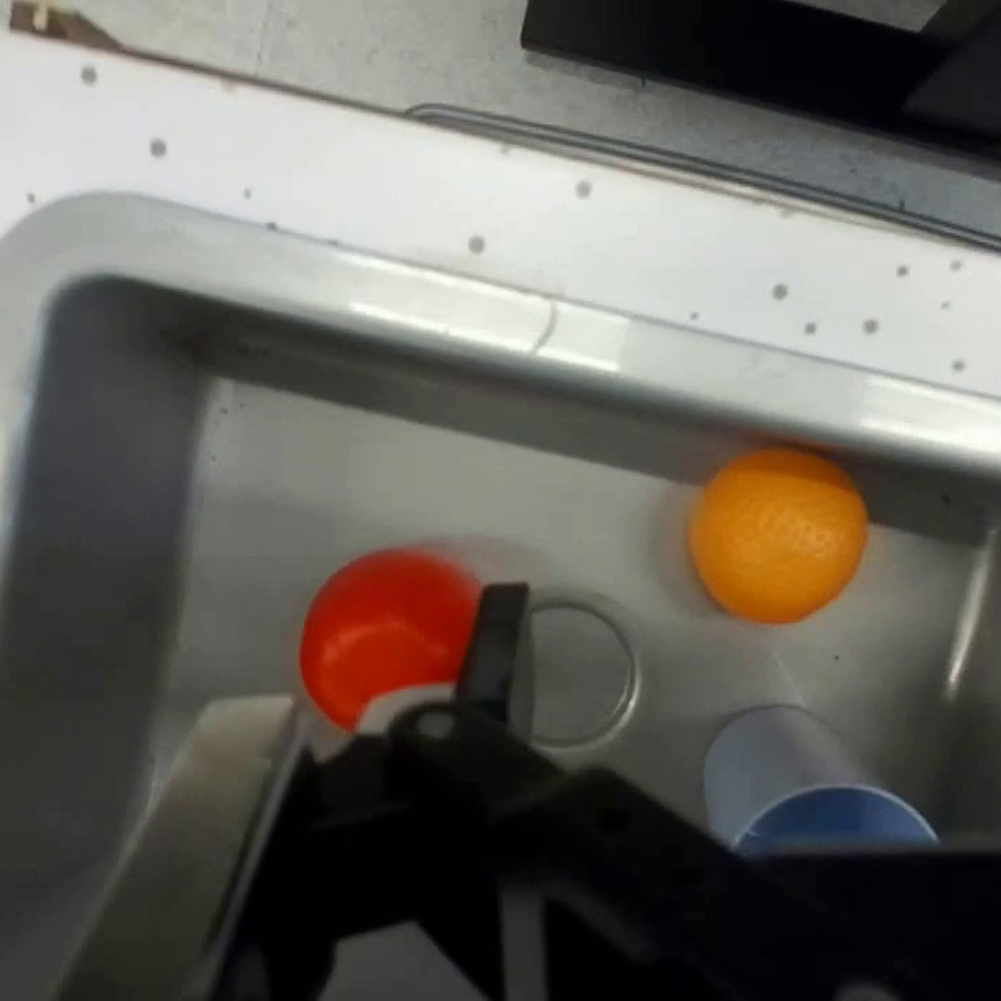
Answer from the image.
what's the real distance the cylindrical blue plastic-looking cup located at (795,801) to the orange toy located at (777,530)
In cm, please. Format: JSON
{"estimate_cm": 6.0}
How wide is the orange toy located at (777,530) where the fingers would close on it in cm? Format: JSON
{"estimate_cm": 4.1}
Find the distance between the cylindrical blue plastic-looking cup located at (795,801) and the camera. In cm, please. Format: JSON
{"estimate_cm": 20.5}
